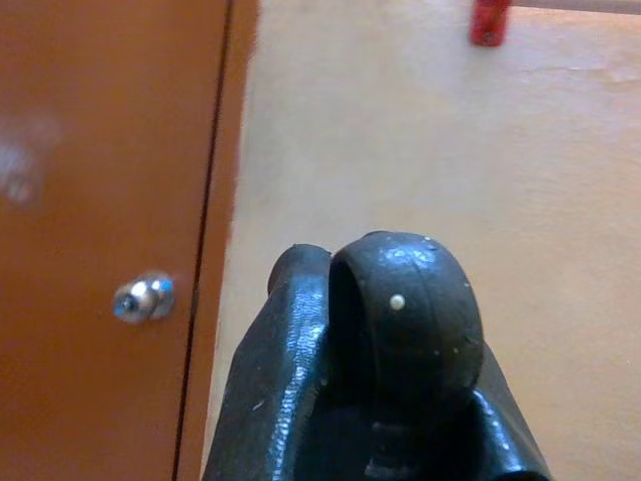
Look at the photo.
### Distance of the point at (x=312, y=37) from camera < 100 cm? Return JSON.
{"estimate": true}

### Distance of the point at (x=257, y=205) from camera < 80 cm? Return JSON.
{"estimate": true}

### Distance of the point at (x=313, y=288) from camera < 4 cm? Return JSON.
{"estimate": false}

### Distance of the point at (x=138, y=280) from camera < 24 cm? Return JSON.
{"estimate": false}

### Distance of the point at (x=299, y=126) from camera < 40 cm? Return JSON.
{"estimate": false}

